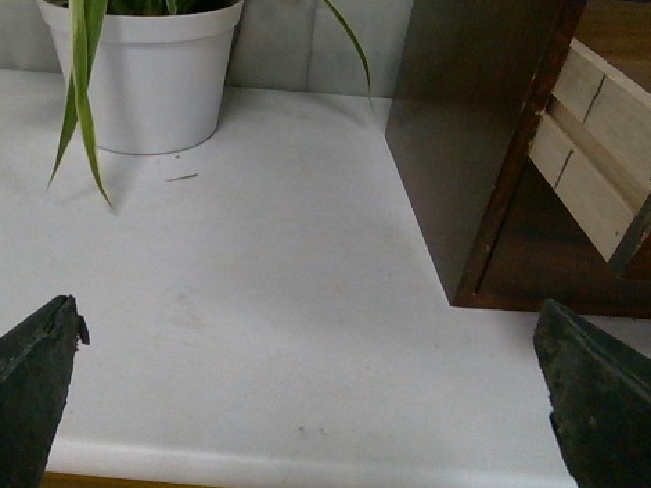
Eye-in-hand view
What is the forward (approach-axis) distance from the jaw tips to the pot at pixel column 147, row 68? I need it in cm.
36.6 cm.
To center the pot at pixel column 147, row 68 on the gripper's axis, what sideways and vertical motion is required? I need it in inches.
3.6 in to the left, 2.1 in down.
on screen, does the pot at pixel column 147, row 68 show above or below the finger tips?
Above.
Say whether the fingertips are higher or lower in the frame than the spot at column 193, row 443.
Higher.
